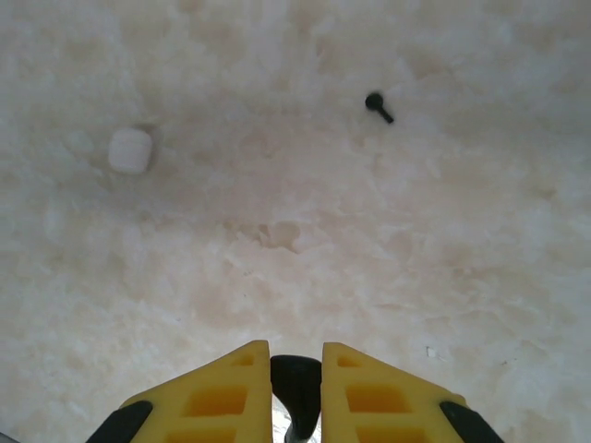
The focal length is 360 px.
What's the distance from my viewpoint to pixel column 126, row 100?
A) 0.40 m
B) 0.86 m
-> A
For pixel column 241, row 50 and pixel column 282, row 361, which is farther from the camera?
A) pixel column 241, row 50
B) pixel column 282, row 361
-> A
What's the range from the camera to pixel column 78, row 409?
A) 0.37 m
B) 0.24 m
-> A
Which of these is closer to the viewer: pixel column 404, row 41 or pixel column 78, row 140?
A) pixel column 404, row 41
B) pixel column 78, row 140
-> A
Please determine how far apart pixel column 282, row 361 and pixel column 241, row 50 are.
A) 0.35 m
B) 0.66 m
-> A
I'd like the distance from the camera to pixel column 30, row 222.
A) 0.25 m
B) 0.41 m
C) 0.09 m
D) 0.15 m
-> B
